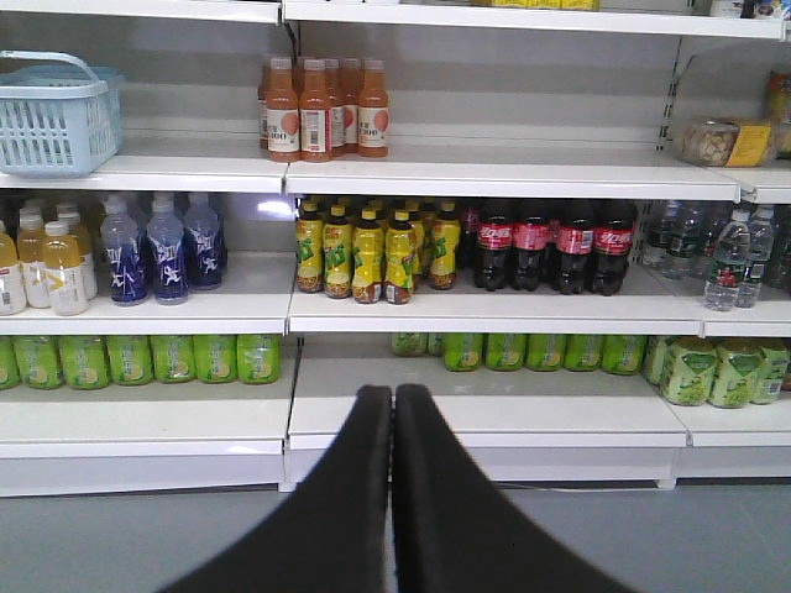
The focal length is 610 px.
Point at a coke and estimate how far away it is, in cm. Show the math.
Position in the image: (496, 229)
Endpoints: (477, 243), (509, 246)
Span in the image = sqrt((509 - 477)**2 + (246 - 243)**2) = 32 px
Real span ~ 7.2 cm
Depth = focal length * real span / span in the image = 610 * 7.2 / 32 = 137.2 cm
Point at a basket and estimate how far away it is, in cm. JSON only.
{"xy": [58, 108], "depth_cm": 101.9}
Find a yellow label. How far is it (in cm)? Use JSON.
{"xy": [750, 145], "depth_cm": 131.0}
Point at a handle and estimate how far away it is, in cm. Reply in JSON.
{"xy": [76, 61], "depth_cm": 101.3}
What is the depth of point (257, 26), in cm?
136.6
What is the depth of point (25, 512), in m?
1.29
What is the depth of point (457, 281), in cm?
145.9
